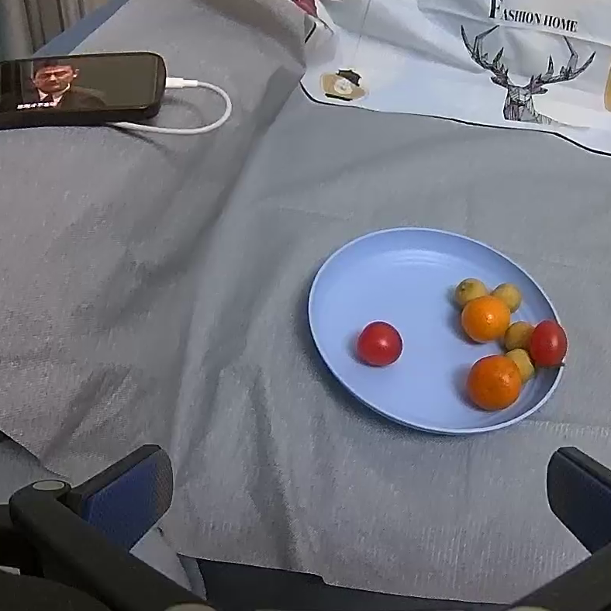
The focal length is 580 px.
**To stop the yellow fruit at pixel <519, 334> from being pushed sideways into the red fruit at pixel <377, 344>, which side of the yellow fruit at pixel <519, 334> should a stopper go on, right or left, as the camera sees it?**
left

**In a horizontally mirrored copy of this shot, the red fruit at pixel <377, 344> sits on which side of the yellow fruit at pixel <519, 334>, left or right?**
right

